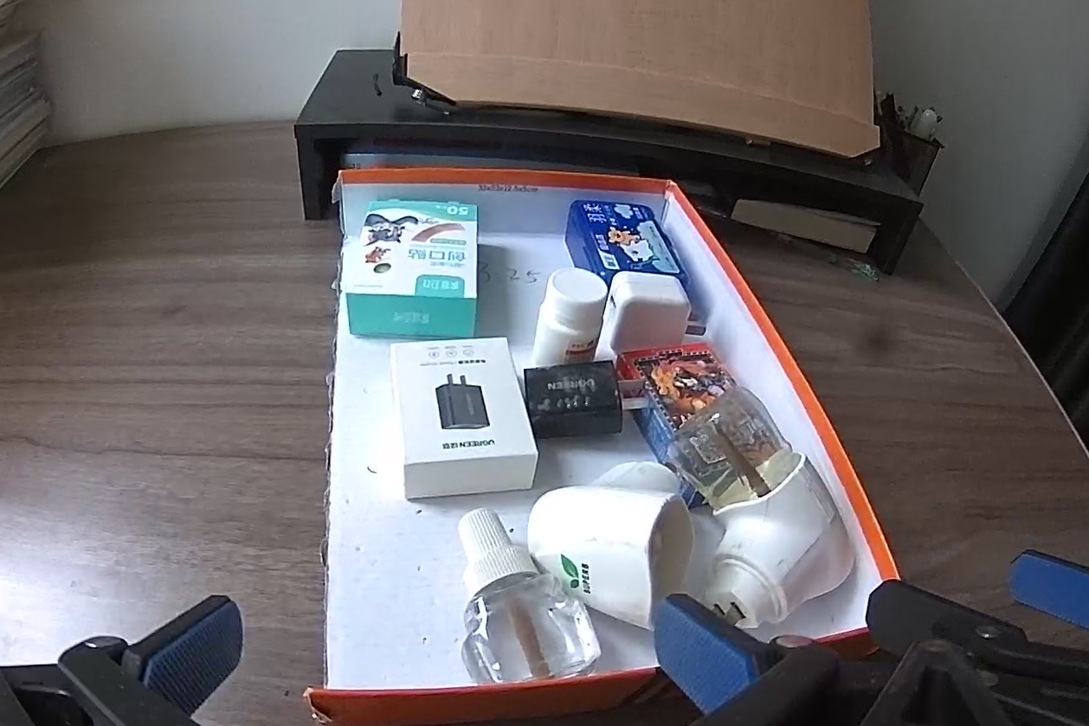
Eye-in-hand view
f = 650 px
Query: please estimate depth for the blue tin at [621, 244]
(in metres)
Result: 0.368 metres
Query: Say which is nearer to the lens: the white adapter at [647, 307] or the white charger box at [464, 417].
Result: The white charger box
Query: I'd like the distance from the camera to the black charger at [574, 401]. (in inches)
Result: 11.6 inches
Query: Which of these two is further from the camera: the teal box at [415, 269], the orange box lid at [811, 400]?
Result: The teal box
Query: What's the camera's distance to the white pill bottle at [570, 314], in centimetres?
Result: 29.7 centimetres
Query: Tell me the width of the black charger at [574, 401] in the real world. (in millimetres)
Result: 44 millimetres
